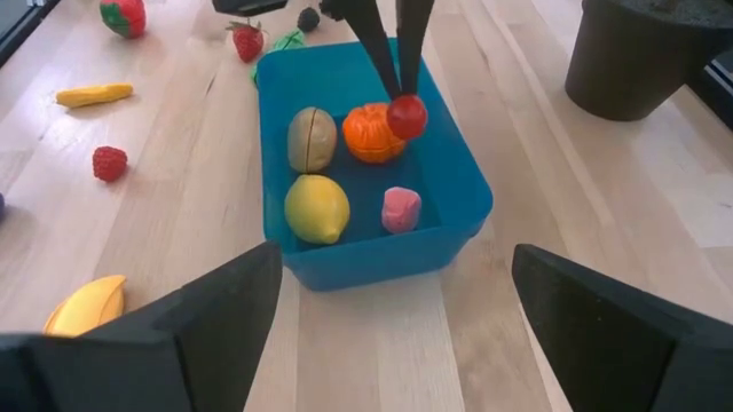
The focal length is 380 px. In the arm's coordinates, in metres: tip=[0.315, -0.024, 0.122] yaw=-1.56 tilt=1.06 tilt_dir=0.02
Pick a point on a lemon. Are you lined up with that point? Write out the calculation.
Lemon: pixel (315, 206)
Where the gripper would land if lowered vertically: (385, 389)
Gap right in the picture ≈ -0.043 m
Gap up in the picture ≈ 0.096 m
Picture right, in the arm's axes = (cos(yaw), sin(yaw)) = (cos(-1.56), sin(-1.56)) = (0.011, -1.000)
Picture up, in the arm's axes = (-sin(yaw), cos(yaw)) = (1.000, 0.011)
Move = gap right × picture right + gap up × picture up = -0.043 × (0.011, -1.000) + 0.096 × (1.000, 0.011) = (0.096, 0.044) m
Goal = tip + move = (0.315, -0.024) + (0.096, 0.044) = (0.411, 0.020) m
Length of the move = √(0.096² + 0.044²) = 0.106 m
Lined up (within 0.02 m)? 0.106 ≥ 0.02, so no
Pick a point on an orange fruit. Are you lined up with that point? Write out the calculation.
Orange fruit: pixel (367, 133)
Where the gripper would land if lowered vertically: (385, 389)
Gap right in the picture ≈ -0.010 m
Gap up in the picture ≈ 0.168 m
Picture right, in the arm's axes = (cos(yaw), sin(yaw)) = (cos(-1.56), sin(-1.56)) = (0.011, -1.000)
Picture up, in the arm's axes = (-sin(yaw), cos(yaw)) = (1.000, 0.011)
Move = gap right × picture right + gap up × picture up = -0.010 × (0.011, -1.000) + 0.168 × (1.000, 0.011) = (0.168, 0.012) m
Goal = tip + move = (0.315, -0.024) + (0.168, 0.012) = (0.483, -0.012) m
Length of the move = √(0.168² + 0.012²) = 0.168 m
Lined up (within 0.02 m)? 0.168 ≥ 0.02, so no
